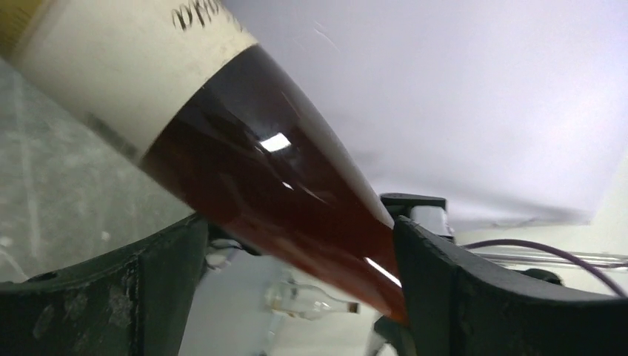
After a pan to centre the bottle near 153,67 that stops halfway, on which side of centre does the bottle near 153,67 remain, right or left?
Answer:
Left.
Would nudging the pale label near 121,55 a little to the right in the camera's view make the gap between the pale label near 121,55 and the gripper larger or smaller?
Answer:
Smaller.
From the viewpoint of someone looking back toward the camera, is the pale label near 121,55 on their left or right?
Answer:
Right.
